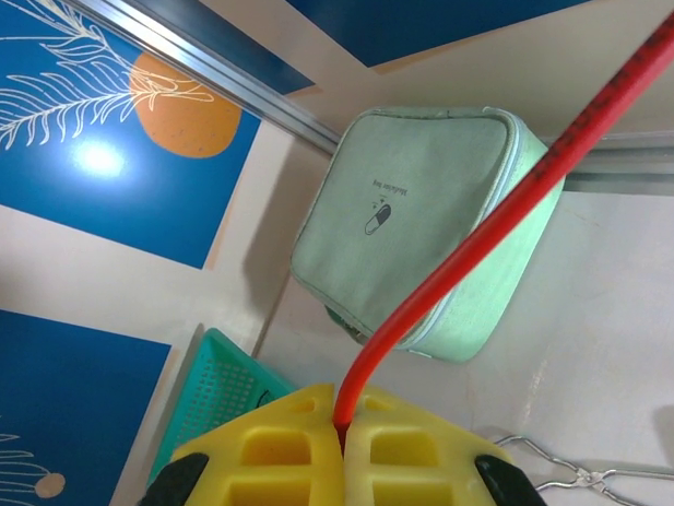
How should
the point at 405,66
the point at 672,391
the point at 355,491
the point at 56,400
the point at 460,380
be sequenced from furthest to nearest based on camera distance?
the point at 56,400 > the point at 405,66 > the point at 460,380 > the point at 672,391 > the point at 355,491

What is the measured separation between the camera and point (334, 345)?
569 mm

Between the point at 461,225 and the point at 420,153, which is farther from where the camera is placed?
the point at 420,153

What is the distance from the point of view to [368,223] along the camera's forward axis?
44.6 centimetres

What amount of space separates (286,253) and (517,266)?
43.7 cm

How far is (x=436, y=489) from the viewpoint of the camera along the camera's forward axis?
2.32 inches

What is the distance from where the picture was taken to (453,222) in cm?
35.5

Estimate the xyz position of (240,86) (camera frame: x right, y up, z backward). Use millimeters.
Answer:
(-140, 241, -624)

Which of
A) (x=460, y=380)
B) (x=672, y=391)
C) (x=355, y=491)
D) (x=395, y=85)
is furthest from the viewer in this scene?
(x=395, y=85)

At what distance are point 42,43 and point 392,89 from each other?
42.2 cm

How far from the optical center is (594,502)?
29.1cm

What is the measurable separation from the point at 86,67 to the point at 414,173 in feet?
1.436

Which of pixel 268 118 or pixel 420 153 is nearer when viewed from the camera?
pixel 420 153

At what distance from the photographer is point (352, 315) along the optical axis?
1.358ft

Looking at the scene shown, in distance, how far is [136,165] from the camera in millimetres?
586

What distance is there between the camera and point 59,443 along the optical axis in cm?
58.9

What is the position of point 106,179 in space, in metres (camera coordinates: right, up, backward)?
(-0.307, 0.098, -0.569)

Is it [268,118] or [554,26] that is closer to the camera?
[554,26]

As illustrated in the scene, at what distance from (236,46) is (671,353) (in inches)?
21.53

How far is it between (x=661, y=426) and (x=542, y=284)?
0.131 metres

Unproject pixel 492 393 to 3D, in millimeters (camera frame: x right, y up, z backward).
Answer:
(136, -123, -373)

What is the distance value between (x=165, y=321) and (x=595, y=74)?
1.990 feet

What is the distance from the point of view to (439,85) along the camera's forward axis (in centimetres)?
44.8
